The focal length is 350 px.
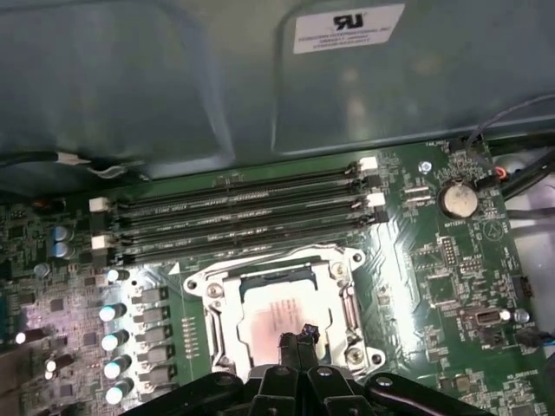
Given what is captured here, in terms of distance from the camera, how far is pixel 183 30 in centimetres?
9.1

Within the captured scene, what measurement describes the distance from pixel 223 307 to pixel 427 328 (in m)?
0.116

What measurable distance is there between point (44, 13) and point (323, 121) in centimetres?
11.5

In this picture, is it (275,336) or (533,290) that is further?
(533,290)

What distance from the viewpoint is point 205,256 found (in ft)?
0.646

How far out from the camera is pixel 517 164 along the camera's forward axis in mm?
226

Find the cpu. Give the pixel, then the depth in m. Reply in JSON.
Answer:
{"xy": [270, 310], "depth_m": 0.186}

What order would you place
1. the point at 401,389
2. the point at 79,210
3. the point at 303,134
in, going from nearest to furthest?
the point at 401,389 < the point at 303,134 < the point at 79,210

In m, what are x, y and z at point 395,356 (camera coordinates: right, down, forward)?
(0.066, 0.081, 0.191)

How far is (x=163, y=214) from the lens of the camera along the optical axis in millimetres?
198

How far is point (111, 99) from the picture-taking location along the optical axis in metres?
0.120

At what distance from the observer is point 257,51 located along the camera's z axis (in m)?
0.104

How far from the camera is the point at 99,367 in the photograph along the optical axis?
0.185m

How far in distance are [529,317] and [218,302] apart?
17.8 cm

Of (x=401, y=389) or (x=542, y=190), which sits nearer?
(x=401, y=389)

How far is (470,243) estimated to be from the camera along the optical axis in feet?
0.667

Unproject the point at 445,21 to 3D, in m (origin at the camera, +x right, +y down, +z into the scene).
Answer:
(0.051, -0.058, 0.103)

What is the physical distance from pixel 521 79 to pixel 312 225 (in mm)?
121
